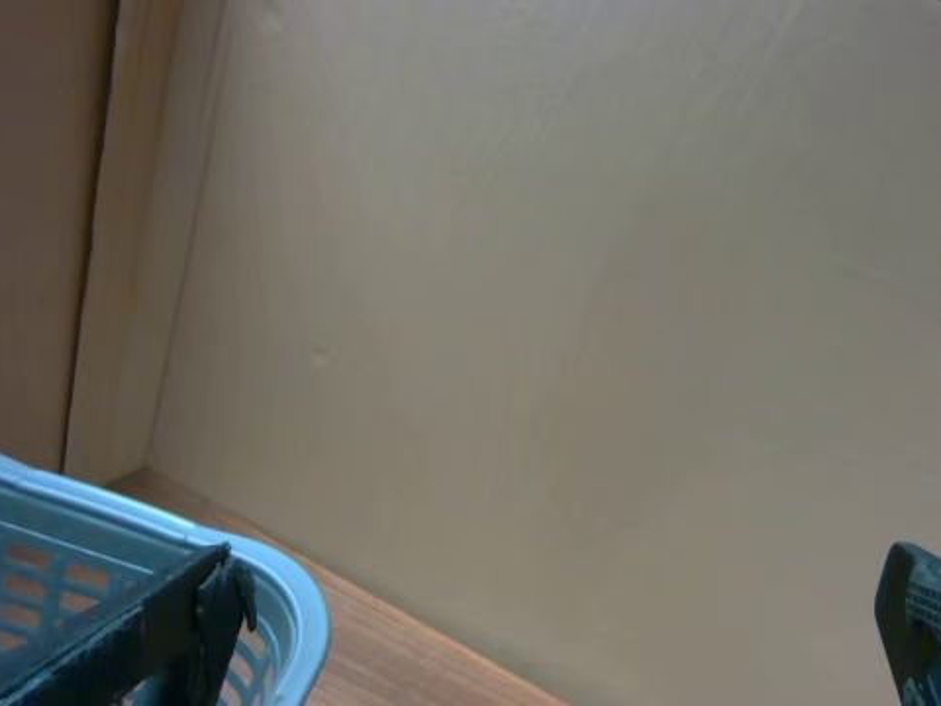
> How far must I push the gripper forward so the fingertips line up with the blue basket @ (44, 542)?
21.3 centimetres along the approach axis.
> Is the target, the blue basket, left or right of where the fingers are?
Pretty sure it's left.
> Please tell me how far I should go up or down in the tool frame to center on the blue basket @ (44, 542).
It's 19.1 centimetres down.
